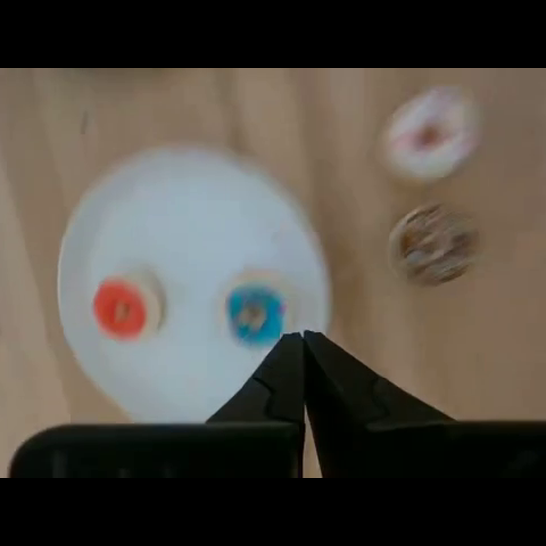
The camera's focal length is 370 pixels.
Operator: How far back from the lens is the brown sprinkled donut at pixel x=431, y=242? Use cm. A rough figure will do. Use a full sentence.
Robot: The camera sees the brown sprinkled donut at pixel x=431, y=242 at a depth of 23 cm.
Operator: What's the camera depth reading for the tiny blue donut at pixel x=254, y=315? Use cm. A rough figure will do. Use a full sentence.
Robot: The image puts the tiny blue donut at pixel x=254, y=315 at a depth of 25 cm.
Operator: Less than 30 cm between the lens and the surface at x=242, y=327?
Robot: yes
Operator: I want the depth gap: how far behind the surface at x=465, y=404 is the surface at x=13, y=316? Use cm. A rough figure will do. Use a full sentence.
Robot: The front-to-back separation from the surface at x=465, y=404 back to the surface at x=13, y=316 is 6 cm.
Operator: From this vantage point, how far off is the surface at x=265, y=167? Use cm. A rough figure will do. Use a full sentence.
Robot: The surface at x=265, y=167 has a depth from the camera of 25 cm.
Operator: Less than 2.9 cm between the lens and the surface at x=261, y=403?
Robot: no
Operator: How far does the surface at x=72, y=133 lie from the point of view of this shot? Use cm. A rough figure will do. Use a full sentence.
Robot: The surface at x=72, y=133 appears at a camera distance of 27 cm.
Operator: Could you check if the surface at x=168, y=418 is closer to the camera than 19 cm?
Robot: no
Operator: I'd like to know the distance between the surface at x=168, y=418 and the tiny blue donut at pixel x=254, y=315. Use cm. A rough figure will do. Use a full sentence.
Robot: As the crow flies, the surface at x=168, y=418 to the tiny blue donut at pixel x=254, y=315 is 10 cm.
